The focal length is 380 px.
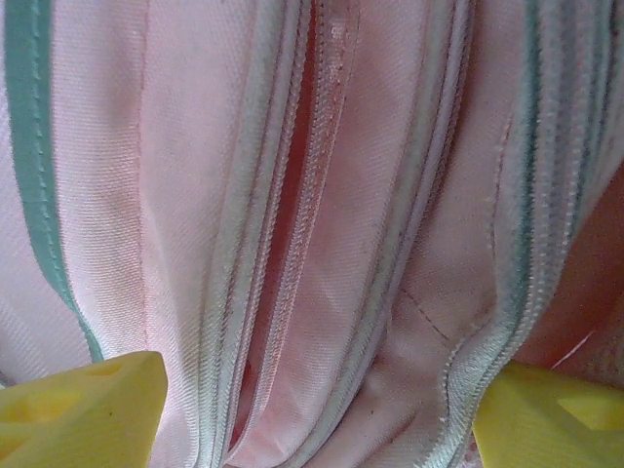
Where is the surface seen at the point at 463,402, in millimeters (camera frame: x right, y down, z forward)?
(33, 37, 83)

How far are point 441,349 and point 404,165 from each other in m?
0.042

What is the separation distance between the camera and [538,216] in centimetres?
6.5

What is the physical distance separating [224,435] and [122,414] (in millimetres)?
44

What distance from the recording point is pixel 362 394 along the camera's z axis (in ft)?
0.339

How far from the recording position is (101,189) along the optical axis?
0.093 meters

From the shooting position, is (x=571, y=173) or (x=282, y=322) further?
(x=282, y=322)

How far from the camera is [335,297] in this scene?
0.300ft

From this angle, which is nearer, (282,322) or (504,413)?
(504,413)

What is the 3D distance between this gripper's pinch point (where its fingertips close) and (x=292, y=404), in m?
0.020

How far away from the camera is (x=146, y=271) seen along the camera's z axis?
102 millimetres

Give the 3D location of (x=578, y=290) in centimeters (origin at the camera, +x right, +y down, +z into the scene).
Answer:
(5.7, 1.2, 8.1)

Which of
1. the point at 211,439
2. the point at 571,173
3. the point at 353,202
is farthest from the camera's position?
the point at 211,439

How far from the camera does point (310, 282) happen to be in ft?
0.310

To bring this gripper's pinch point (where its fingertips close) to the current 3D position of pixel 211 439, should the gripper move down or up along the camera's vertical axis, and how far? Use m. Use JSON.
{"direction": "down", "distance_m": 0.026}

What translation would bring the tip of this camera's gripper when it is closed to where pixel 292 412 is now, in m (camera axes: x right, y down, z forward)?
(-0.006, 0.017, 0.014)

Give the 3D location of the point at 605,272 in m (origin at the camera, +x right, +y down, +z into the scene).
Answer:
(0.061, 0.008, 0.078)

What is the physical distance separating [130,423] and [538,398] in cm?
8.0

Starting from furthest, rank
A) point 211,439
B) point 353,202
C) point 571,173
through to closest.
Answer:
point 211,439 → point 353,202 → point 571,173

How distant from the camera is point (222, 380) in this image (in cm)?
10.3

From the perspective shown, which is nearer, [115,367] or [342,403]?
[115,367]

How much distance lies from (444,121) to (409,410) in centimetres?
6.9

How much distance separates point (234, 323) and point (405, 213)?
0.164ft

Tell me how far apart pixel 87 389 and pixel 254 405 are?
5.1cm

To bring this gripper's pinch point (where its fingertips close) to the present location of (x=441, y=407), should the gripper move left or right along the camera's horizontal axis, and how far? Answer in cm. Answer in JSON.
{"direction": "right", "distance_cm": 2.9}

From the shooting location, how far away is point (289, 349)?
10.2cm

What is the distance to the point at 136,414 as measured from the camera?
0.080 meters
